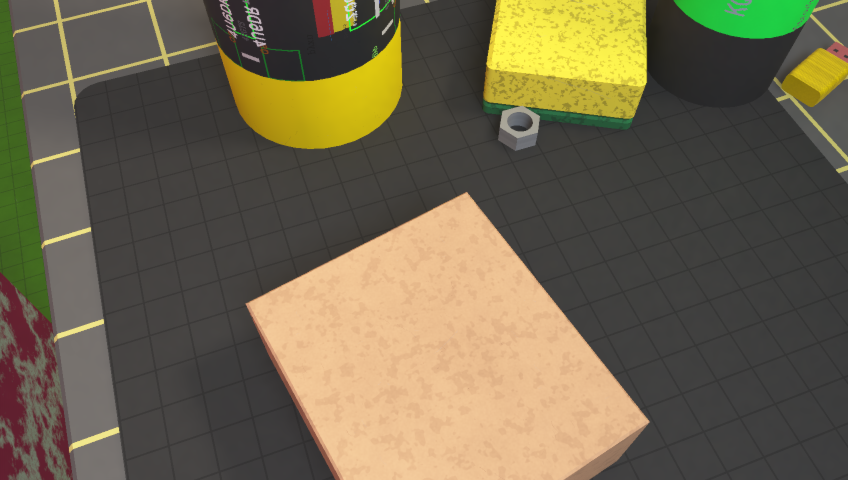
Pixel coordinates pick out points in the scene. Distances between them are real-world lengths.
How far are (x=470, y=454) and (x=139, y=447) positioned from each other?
0.379 feet

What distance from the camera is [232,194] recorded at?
0.29m

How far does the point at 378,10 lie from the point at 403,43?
0.08 meters

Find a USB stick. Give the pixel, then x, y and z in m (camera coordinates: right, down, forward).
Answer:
(818, 74), at (0.175, -0.073, 0.318)

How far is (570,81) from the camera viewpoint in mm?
293

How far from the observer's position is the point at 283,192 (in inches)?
11.59

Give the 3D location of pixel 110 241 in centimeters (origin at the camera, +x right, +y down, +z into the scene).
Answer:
(-12.3, 0.1, 28.2)

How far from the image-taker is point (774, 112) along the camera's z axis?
1.044 ft

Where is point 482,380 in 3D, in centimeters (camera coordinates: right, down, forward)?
(1.7, 4.1, 20.8)

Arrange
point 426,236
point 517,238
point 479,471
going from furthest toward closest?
1. point 517,238
2. point 426,236
3. point 479,471

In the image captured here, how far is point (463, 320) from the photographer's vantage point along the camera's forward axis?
218 millimetres

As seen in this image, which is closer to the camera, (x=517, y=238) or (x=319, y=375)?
(x=319, y=375)

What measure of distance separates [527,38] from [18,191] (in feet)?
4.40

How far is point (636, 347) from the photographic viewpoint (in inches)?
10.16

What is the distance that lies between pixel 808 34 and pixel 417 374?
0.27 metres

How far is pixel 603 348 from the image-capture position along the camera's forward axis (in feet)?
0.85

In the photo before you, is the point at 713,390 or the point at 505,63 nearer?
the point at 713,390

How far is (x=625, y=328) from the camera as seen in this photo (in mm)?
262
